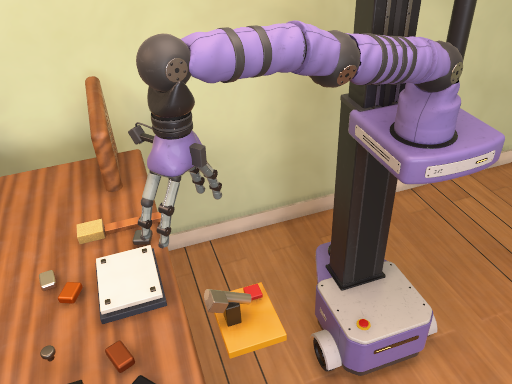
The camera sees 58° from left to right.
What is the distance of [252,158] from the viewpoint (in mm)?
2156

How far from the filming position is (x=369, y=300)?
5.414 feet

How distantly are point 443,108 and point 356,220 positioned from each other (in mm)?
556

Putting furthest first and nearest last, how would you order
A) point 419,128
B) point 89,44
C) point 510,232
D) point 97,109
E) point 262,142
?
point 510,232 > point 262,142 > point 89,44 > point 97,109 > point 419,128

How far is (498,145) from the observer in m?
1.130

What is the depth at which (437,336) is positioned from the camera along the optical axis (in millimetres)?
1808

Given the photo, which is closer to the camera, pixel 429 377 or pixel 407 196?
pixel 429 377

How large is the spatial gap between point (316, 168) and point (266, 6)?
0.845 m

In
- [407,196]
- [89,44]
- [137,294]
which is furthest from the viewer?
[407,196]

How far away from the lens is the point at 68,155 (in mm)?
1852

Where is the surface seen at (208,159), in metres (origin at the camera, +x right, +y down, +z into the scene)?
(-0.214, -0.147, 2.079)

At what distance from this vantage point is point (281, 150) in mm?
2185

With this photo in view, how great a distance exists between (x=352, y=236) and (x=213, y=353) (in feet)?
2.368

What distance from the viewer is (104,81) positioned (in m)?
1.738

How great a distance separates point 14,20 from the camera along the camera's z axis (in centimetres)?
153.2

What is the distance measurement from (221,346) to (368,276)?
2.083 ft

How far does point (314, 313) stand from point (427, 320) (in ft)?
1.625

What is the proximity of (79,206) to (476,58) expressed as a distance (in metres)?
1.979

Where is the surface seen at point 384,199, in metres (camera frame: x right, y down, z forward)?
(0.420, 0.025, 1.508)

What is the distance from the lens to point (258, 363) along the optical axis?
5.726ft

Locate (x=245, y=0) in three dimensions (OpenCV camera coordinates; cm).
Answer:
(-4.0, -72.5, 174.5)

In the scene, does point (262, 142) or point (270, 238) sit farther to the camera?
point (270, 238)

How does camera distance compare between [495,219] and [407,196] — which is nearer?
[495,219]
